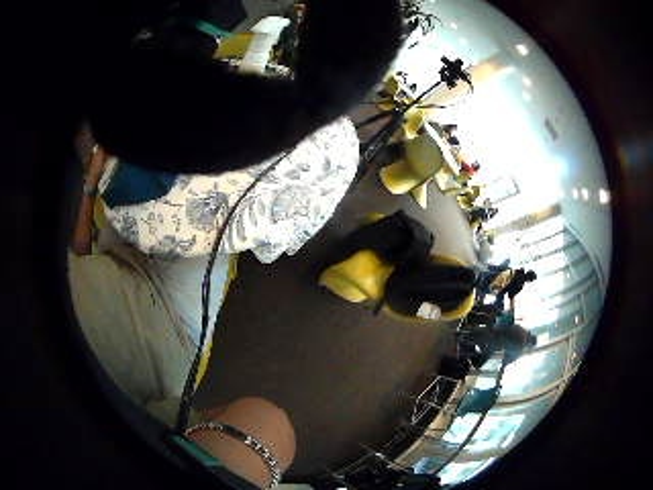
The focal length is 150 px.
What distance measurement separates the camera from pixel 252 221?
0.883ft

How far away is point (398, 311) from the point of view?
727mm

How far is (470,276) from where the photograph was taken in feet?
1.94
